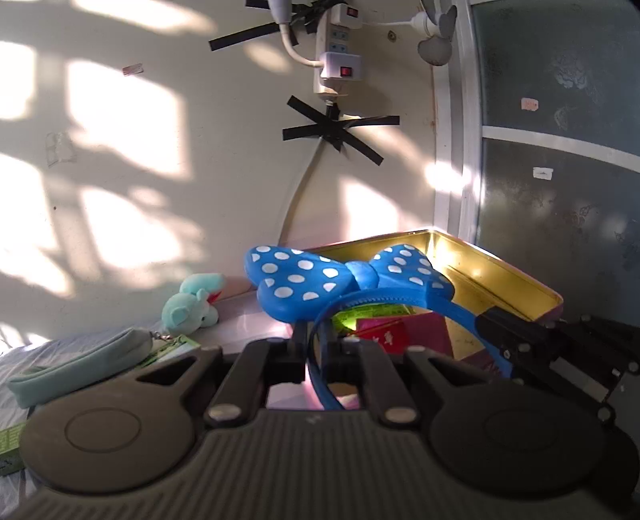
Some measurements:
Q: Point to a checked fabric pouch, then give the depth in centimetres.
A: no checked fabric pouch visible
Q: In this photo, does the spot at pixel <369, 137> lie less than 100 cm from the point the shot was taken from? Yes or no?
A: yes
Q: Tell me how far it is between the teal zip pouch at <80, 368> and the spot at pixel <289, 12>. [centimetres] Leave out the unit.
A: 49.7
